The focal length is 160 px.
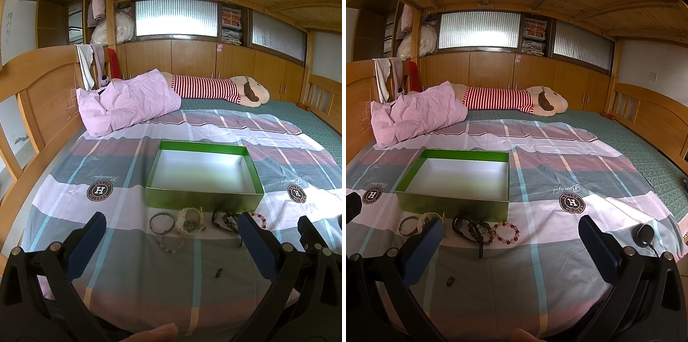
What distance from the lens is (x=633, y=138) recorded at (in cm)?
105.4

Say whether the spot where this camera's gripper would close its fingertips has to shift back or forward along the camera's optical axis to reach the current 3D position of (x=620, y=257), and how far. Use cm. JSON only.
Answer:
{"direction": "back", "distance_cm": 6.9}

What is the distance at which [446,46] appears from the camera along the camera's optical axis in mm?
1015

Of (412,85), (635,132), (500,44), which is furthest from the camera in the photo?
(635,132)

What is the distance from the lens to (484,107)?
1137mm

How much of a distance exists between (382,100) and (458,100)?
478 millimetres

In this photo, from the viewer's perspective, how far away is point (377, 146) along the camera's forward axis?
578 mm

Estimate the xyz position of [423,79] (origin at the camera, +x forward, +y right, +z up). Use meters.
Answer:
(1.084, -0.812, 0.806)

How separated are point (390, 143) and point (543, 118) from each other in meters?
0.972

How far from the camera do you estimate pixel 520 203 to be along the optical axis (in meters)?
0.428

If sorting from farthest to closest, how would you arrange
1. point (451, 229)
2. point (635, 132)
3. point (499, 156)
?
point (635, 132)
point (499, 156)
point (451, 229)

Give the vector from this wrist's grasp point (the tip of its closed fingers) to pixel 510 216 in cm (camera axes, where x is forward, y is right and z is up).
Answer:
(25.9, -1.4, -7.3)

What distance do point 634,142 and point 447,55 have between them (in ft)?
5.473

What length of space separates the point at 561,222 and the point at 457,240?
25.0 cm

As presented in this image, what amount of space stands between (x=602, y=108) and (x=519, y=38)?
1165 mm

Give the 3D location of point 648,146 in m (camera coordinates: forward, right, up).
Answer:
(0.981, 1.075, 0.195)

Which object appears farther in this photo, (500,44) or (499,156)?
(500,44)

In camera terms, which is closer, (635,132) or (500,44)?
(500,44)

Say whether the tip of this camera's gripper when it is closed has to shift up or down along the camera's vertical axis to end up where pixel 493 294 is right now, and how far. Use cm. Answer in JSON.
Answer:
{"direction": "down", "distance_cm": 18.5}

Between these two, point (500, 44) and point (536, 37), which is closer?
point (500, 44)

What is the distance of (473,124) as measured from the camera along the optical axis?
86.4cm

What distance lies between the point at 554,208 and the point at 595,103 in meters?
1.593

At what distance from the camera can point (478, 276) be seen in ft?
0.825

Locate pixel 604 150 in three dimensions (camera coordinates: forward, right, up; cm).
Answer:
(75.4, 45.7, 10.7)

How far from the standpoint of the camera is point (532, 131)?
84.8 cm

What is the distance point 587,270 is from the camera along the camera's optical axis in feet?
0.897

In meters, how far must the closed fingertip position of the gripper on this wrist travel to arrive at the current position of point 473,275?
0.217
